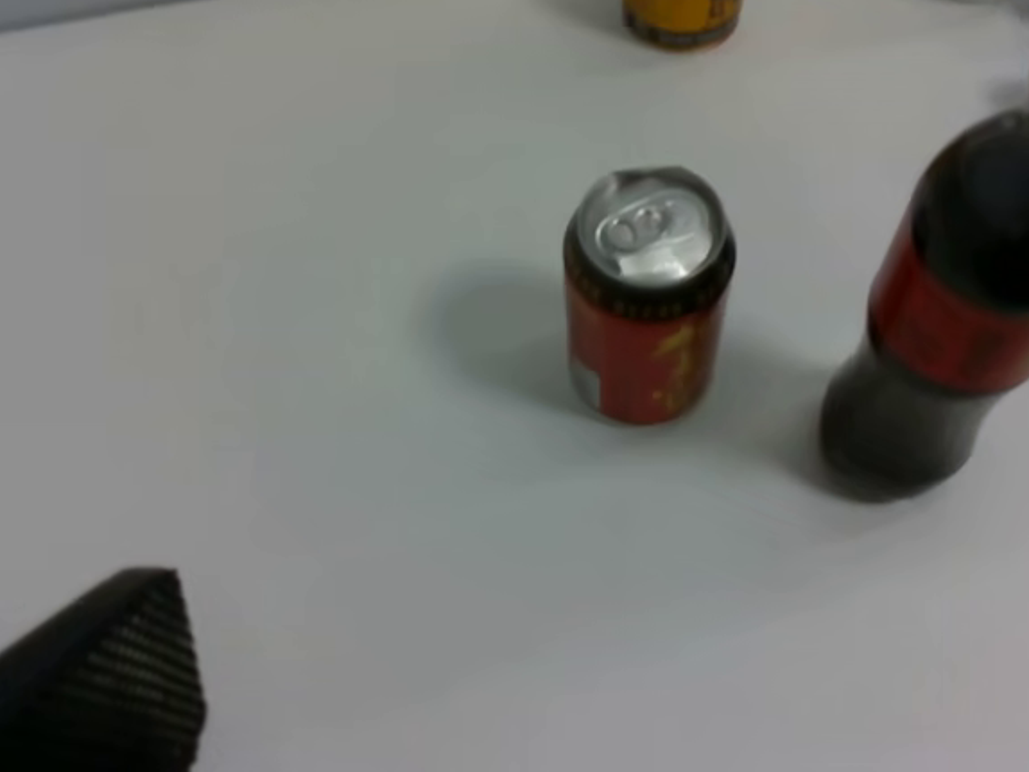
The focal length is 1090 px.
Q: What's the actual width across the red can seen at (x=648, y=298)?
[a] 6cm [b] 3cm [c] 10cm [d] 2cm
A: [a] 6cm
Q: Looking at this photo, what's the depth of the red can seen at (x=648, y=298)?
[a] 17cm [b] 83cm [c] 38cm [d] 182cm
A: [c] 38cm
